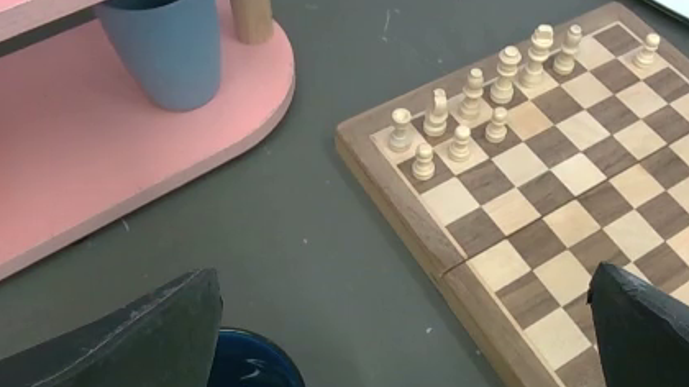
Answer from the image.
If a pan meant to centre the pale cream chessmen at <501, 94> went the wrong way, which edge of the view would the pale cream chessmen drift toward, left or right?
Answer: right
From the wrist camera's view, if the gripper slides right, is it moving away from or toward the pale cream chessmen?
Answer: toward
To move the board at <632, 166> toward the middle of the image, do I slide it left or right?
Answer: left
